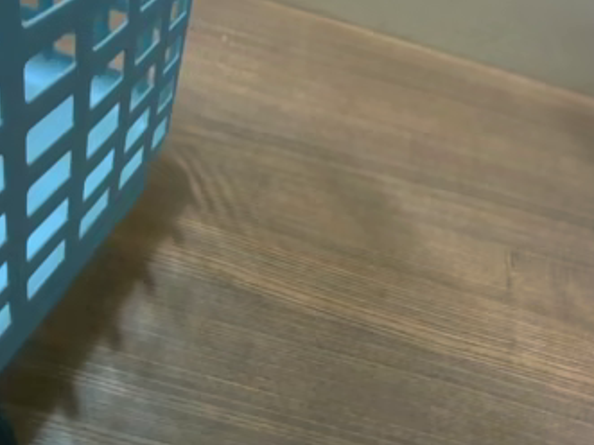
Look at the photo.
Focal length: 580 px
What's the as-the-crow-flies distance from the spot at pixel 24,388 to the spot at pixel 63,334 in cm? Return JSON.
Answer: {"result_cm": 3.0}
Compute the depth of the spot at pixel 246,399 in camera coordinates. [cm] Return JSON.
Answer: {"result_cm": 25.9}
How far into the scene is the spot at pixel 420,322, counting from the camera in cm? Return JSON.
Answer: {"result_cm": 31.1}
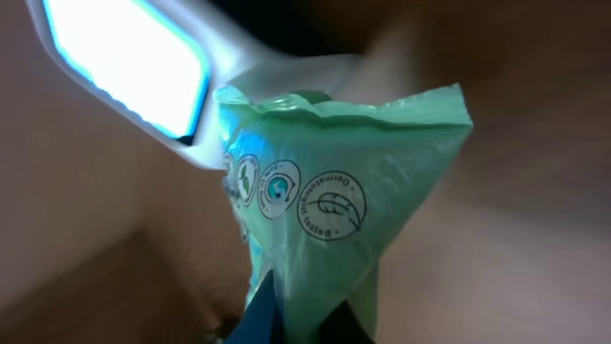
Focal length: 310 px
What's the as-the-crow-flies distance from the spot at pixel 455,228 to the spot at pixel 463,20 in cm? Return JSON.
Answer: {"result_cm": 9.4}
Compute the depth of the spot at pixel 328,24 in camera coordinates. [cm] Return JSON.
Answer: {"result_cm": 15.2}
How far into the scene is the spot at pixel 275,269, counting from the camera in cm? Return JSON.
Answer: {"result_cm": 7.2}
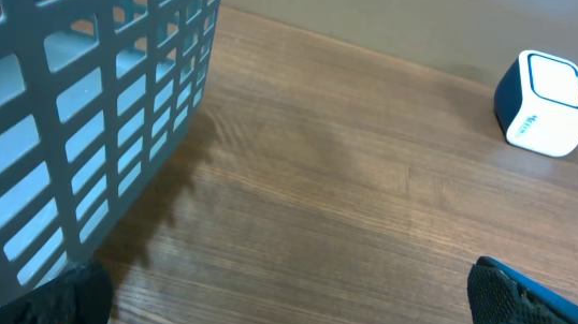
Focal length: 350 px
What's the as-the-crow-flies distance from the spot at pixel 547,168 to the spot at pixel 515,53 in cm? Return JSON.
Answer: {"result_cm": 21.3}
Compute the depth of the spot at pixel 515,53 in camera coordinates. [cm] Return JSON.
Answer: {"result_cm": 53.7}
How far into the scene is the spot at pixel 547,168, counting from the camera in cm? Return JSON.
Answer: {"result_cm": 42.7}
